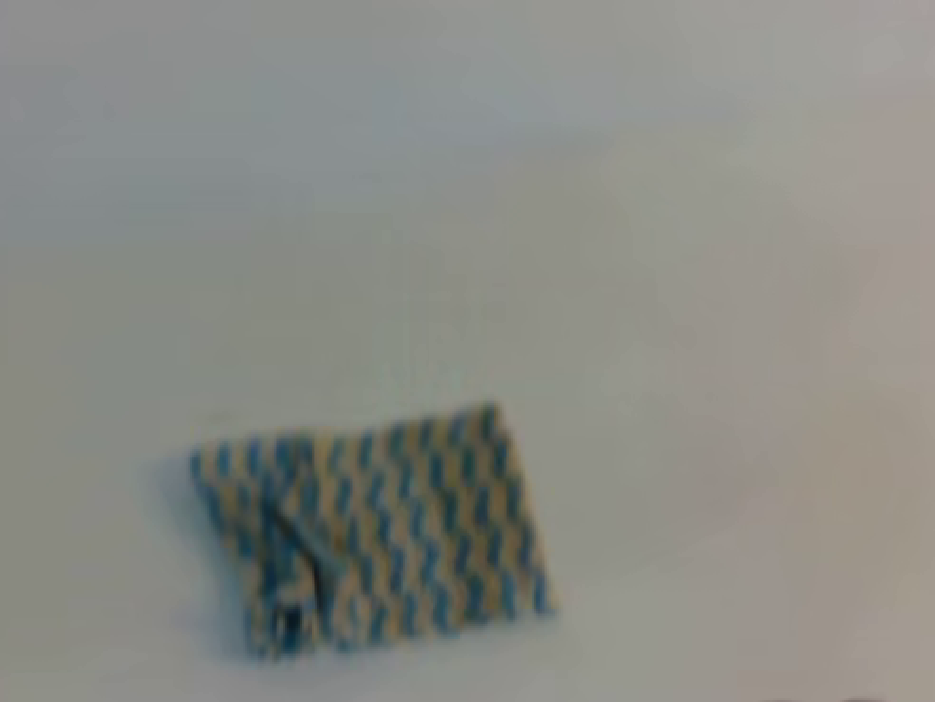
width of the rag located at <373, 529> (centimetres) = 12.2
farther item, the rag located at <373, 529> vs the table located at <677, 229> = table
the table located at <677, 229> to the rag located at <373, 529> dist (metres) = 0.210
